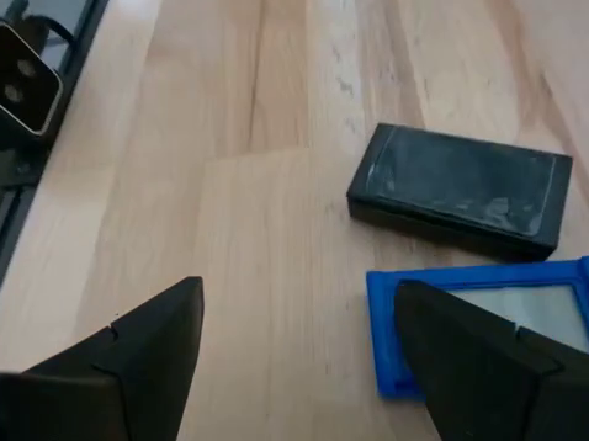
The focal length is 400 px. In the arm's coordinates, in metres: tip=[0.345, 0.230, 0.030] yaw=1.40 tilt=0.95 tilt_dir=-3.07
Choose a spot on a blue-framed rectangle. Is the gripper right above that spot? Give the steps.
Blue-framed rectangle: pixel (583, 272)
Spot straight below the gripper: (316, 322)
Offset right in the image ≈ 0.074 m
Offset up in the image ≈ 0.004 m
Image right, in the arm's axes = (cos(yaw), sin(yaw)) = (cos(1.40), sin(1.40)) = (0.170, 0.985)
Image up, in the arm's axes = (-sin(yaw), cos(yaw)) = (-0.985, 0.170)
Move = offset right × image right + offset up × image up = 0.074 × (0.170, 0.985) + 0.004 × (-0.985, 0.170) = (0.009, 0.074) m
New position = tip + move = (0.345, 0.230) + (0.009, 0.074) = (0.354, 0.304) m
Distance to move = √(0.009² + 0.074²) = 0.075 m
Lined up (within 0.02 m)? 0.075 ≥ 0.02, so no
